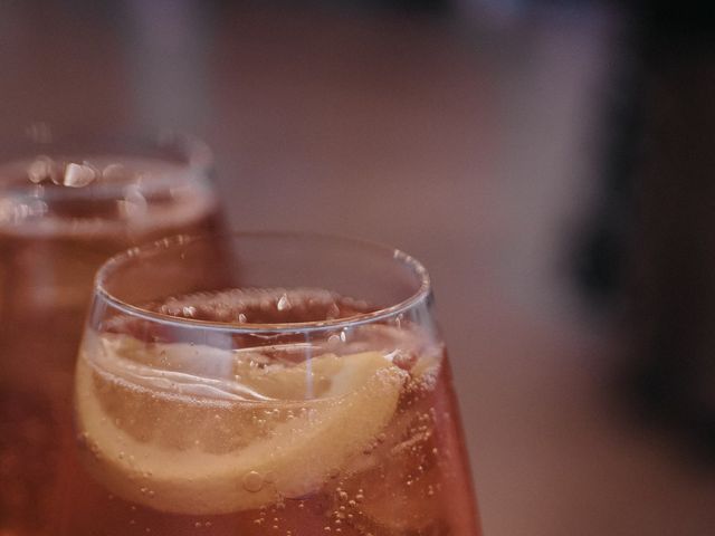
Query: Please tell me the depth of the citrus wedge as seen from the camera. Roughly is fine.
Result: The distance between the lens and the citrus wedge is 288 millimeters.
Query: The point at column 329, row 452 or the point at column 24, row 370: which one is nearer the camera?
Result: The nearer to the camera, of the point at column 329, row 452 and the point at column 24, row 370, is the point at column 329, row 452.
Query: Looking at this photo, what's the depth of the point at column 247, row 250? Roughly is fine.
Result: The distance between the lens and the point at column 247, row 250 is 352 millimeters.
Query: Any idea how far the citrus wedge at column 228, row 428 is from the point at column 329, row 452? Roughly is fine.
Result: A straight line from the citrus wedge at column 228, row 428 to the point at column 329, row 452 would be 19 millimeters long.
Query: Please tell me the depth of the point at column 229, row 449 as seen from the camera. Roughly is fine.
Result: The point at column 229, row 449 lies at roughly 288 millimeters from the camera.
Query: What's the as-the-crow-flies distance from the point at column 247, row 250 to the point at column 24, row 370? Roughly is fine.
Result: Straight-line distance, the point at column 247, row 250 to the point at column 24, row 370: 69 millimeters.
